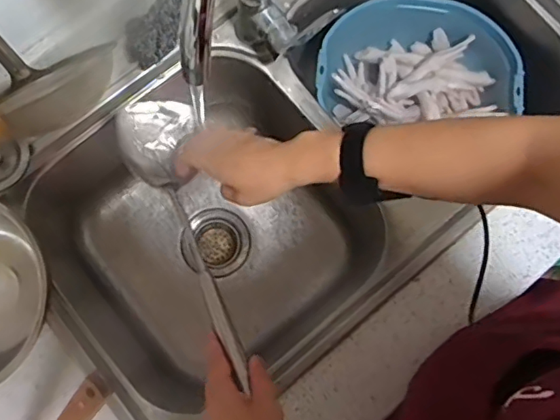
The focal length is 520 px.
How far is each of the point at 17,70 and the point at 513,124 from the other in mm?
382

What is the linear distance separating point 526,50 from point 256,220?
1.526 ft

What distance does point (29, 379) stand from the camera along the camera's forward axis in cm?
58.4

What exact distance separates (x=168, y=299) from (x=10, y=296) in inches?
8.46

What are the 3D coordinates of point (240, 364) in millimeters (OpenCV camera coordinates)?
(-35, 134, 451)

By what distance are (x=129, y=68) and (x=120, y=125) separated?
5.96 inches

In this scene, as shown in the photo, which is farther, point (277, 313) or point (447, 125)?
point (277, 313)

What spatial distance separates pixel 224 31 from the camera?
690 mm

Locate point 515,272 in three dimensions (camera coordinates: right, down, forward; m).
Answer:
(0.280, 0.075, 0.632)

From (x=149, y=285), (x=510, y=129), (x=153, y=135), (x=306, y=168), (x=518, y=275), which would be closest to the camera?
(x=510, y=129)

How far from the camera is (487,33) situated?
78.0 cm

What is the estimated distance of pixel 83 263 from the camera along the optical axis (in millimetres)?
749

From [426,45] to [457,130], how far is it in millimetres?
471

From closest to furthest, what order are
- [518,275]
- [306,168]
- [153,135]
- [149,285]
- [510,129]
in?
1. [510,129]
2. [306,168]
3. [153,135]
4. [518,275]
5. [149,285]

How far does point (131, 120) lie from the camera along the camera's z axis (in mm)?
552

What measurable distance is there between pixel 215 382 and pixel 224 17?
47.8cm

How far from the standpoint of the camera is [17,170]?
25.02 inches

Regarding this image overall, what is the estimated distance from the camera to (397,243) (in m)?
0.647

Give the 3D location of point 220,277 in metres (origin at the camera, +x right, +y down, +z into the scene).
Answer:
(-0.094, 0.106, 0.813)

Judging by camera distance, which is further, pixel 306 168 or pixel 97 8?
pixel 97 8

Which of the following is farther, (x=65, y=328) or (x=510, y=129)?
(x=65, y=328)

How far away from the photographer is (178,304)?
0.765m

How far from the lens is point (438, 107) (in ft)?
2.606
